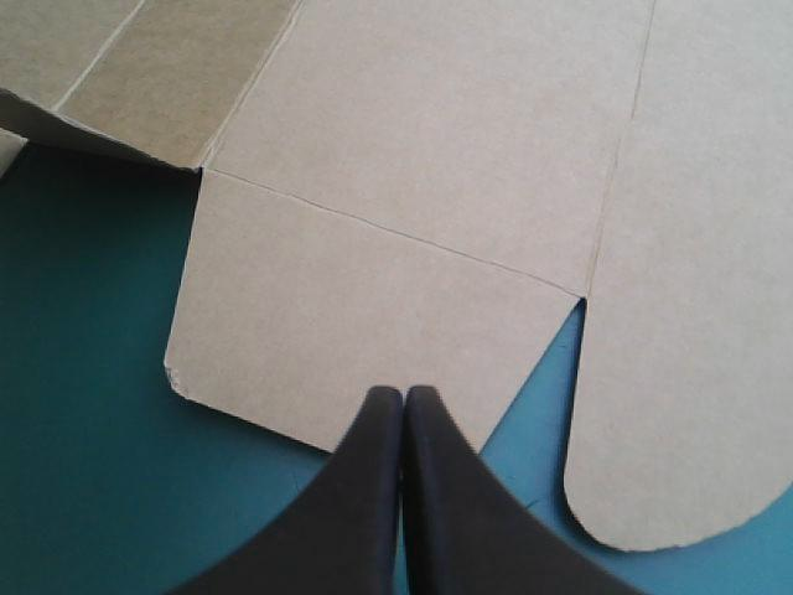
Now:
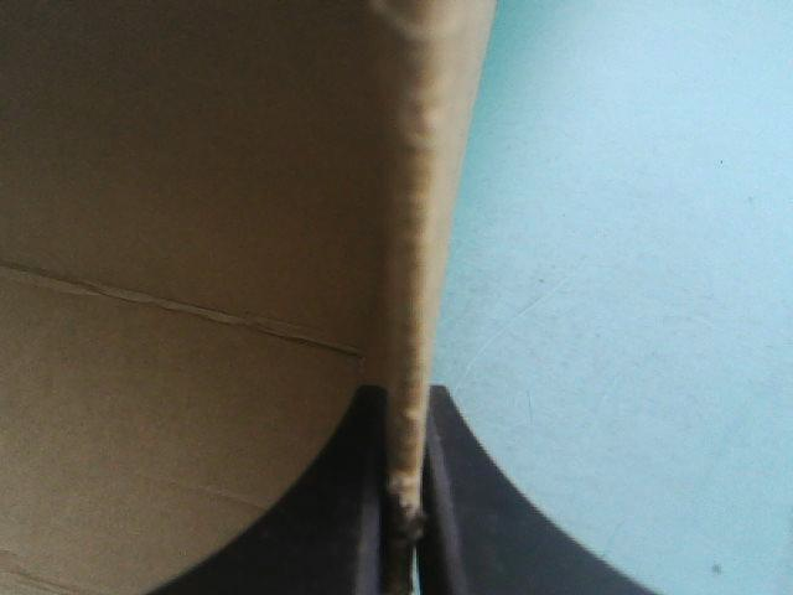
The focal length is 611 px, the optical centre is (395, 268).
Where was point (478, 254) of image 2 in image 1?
out of view
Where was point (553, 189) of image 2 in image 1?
out of view
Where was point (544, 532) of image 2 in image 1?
on the gripper
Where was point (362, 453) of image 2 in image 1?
on the gripper
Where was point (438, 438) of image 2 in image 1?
on the gripper
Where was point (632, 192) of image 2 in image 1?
out of view
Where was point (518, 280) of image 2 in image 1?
out of view
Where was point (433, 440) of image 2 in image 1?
on the gripper
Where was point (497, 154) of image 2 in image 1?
out of view
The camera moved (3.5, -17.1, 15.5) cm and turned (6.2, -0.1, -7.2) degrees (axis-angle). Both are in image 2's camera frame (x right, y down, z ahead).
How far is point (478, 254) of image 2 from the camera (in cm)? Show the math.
Same point in image 1: out of view, so can't triangulate
Depth by eye ≈ 26.0 cm
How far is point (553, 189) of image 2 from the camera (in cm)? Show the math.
Same point in image 1: out of view, so can't triangulate
Depth by eye ≈ 28.1 cm
